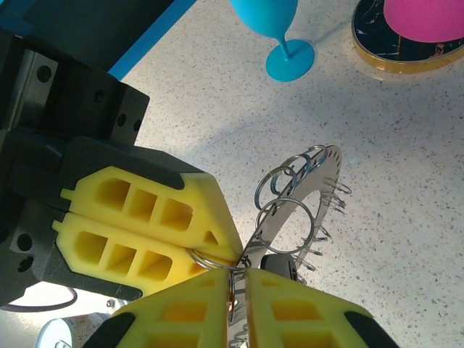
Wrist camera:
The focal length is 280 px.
<question>An arm moving in from the image's right side grabs the first object it reaches horizontally. Which is it, the blue goblet at (268, 17) or the can at (63, 333)?</question>
<answer>The blue goblet.</answer>
<question>Does the can at (63, 333) fall inside the left half of the frame?</question>
<answer>Yes.</answer>
